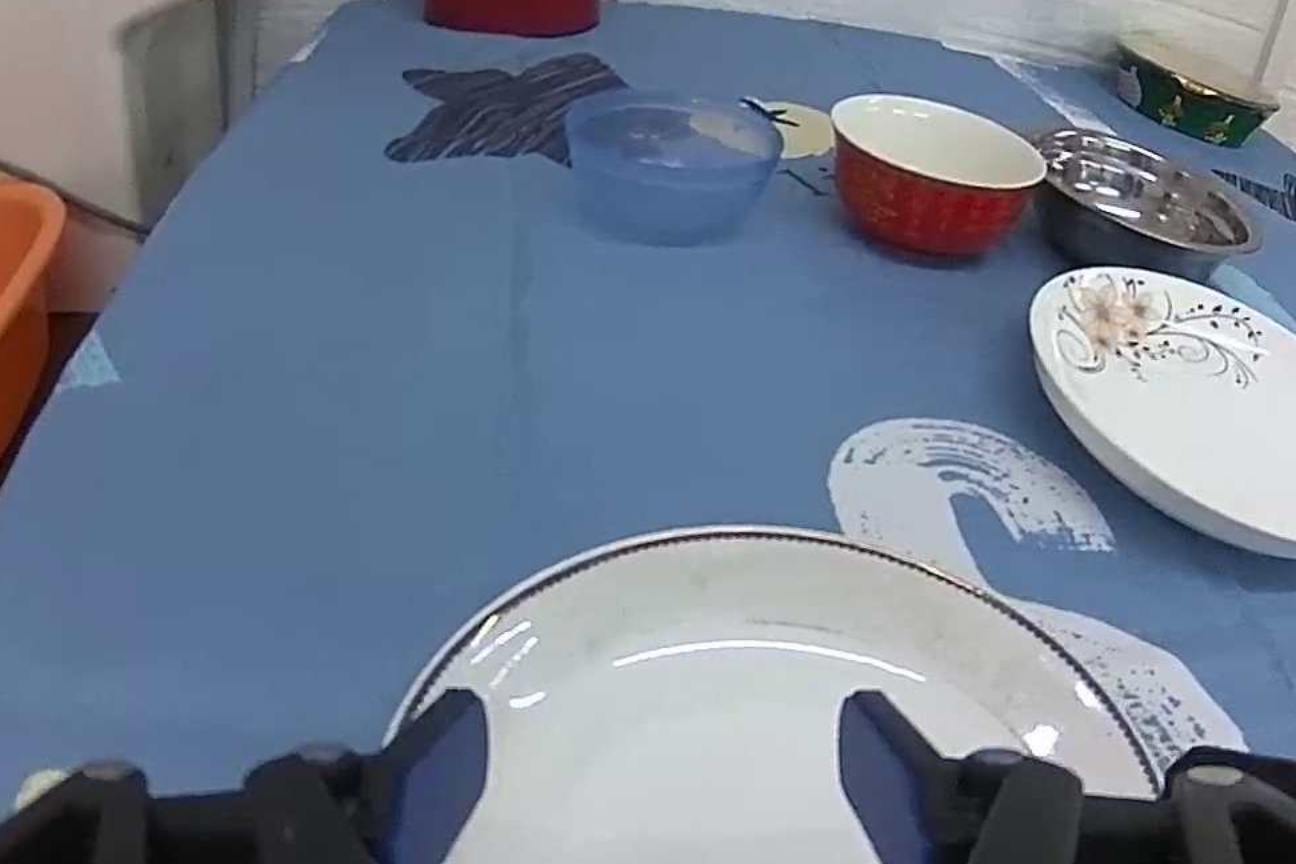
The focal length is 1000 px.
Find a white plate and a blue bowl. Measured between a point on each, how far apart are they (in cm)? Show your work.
White plate: pixel (1226, 422), depth ≈ 39.0 cm
Blue bowl: pixel (662, 170), depth ≈ 40.9 cm
Gap in the image plane ≈ 26.7 cm
Depth gap = 40.9 − 39.0 = 1.9 cm
Straight-line distance = √(gap in the image plane² + depth gap²) = √(26.7² + 1.9²) = 26.8 cm
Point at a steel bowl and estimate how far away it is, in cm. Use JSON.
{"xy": [1136, 230], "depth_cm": 43.2}
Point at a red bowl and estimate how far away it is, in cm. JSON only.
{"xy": [936, 182], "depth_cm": 41.1}
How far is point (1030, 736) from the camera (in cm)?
23.2
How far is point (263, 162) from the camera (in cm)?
46.2
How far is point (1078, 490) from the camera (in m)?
0.344
